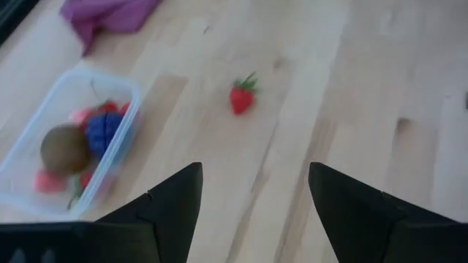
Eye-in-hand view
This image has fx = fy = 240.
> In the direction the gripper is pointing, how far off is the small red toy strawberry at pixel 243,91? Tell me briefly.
22.3 centimetres ahead.
